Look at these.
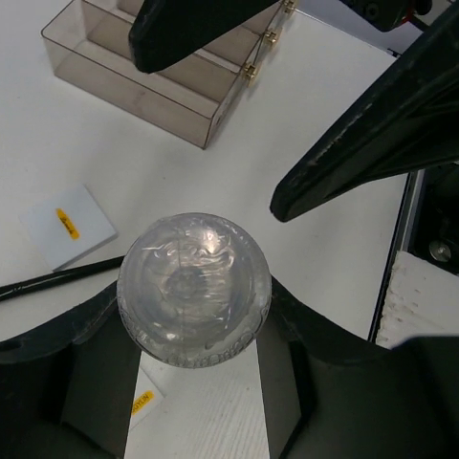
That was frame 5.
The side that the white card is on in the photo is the left.
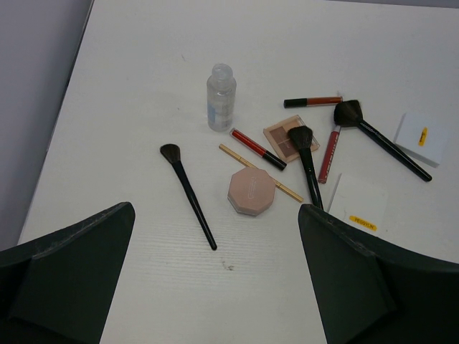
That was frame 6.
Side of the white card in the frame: right.
